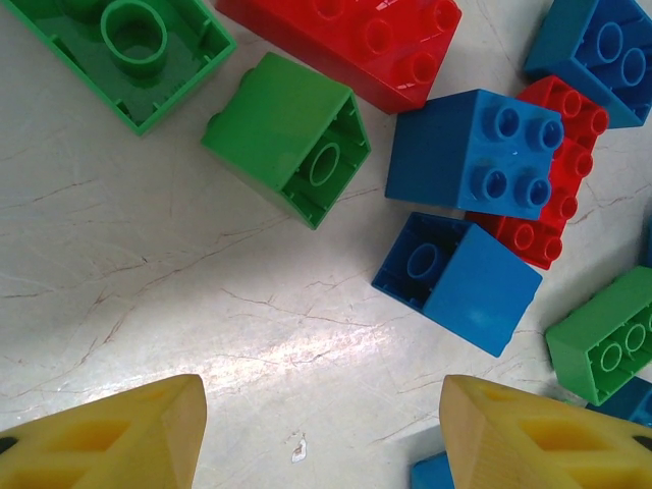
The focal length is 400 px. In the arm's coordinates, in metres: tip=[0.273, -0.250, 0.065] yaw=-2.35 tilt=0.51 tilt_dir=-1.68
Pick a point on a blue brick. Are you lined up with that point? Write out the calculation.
Blue brick: at (594, 43)
Spot straight below the gripper: (267, 332)
Offset right in the image ≈ 0.109 m
Offset up in the image ≈ 0.096 m
Image right, in the arm's axes = (cos(yaw), sin(yaw)) = (cos(-2.35), sin(-2.35)) = (-0.703, -0.711)
Image up, in the arm's axes = (-sin(yaw), cos(yaw)) = (0.711, -0.703)
Move = offset right · image right + offset up · image up = 0.109 · (-0.703, -0.711) + 0.096 · (0.711, -0.703) = (-0.008, -0.145) m
New position = tip + move = (0.273, -0.250) + (-0.008, -0.145) = (0.265, -0.395) m
Length of the move = √((-0.008)² + (-0.145)²) = 0.145 m
Lined up (within 0.02 m)? 0.145 ≥ 0.02, so no
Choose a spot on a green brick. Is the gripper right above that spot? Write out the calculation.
Green brick: at (290, 137)
Spot straight below the gripper: (267, 332)
Offset right in the image ≈ -0.002 m
Offset up in the image ≈ 0.060 m
Image right, in the arm's axes = (cos(yaw), sin(yaw)) = (cos(-2.35), sin(-2.35)) = (-0.703, -0.711)
Image up, in the arm's axes = (-sin(yaw), cos(yaw)) = (0.711, -0.703)
Move = offset right · image right + offset up · image up = -0.002 · (-0.703, -0.711) + 0.060 · (0.711, -0.703) = (0.044, -0.041) m
New position = tip + move = (0.273, -0.250) + (0.044, -0.041) = (0.317, -0.291) m
Length of the move = √(0.044² + (-0.041)²) = 0.060 m
Lined up (within 0.02 m)? 0.060 ≥ 0.02, so no
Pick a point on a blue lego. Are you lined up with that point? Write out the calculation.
Blue lego: at (444, 269)
Spot straight below the gripper: (267, 332)
Offset right in the image ≈ 0.045 m
Offset up in the image ≈ 0.023 m
Image right, in the arm's axes = (cos(yaw), sin(yaw)) = (cos(-2.35), sin(-2.35)) = (-0.703, -0.711)
Image up, in the arm's axes = (-sin(yaw), cos(yaw)) = (0.711, -0.703)
Move = offset right · image right + offset up · image up = 0.045 · (-0.703, -0.711) + 0.023 · (0.711, -0.703) = (-0.015, -0.048) m
New position = tip + move = (0.273, -0.250) + (-0.015, -0.048) = (0.258, -0.298) m
Length of the move = √((-0.015)² + (-0.048)²) = 0.050 m
Lined up (within 0.02 m)? 0.050 ≥ 0.02, so no
